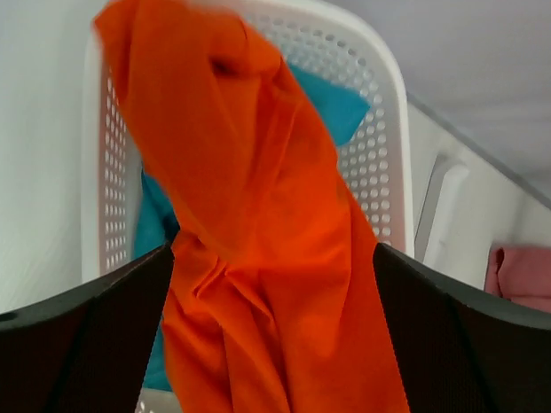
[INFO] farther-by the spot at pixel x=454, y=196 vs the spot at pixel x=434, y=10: 110 mm
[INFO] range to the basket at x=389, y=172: 301 mm
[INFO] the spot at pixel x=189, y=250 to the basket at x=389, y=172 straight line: 180 mm
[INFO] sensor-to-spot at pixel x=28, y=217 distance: 258 mm
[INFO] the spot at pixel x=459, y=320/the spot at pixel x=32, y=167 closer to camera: The spot at pixel x=459, y=320
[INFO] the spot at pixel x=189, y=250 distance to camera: 258 mm
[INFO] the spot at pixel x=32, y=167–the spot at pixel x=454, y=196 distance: 421 mm
